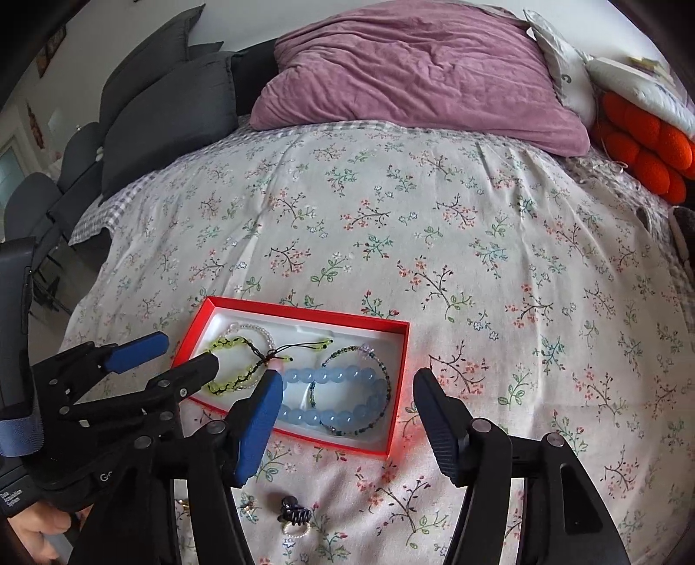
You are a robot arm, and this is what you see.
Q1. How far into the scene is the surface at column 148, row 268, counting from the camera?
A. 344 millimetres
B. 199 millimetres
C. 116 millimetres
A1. A

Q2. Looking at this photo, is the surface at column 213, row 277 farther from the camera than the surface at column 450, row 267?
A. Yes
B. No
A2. A

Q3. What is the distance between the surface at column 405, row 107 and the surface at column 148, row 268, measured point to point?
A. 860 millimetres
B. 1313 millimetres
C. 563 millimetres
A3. C

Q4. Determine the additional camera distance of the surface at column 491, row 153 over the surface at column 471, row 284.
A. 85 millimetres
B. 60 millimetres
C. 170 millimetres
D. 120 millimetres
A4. A

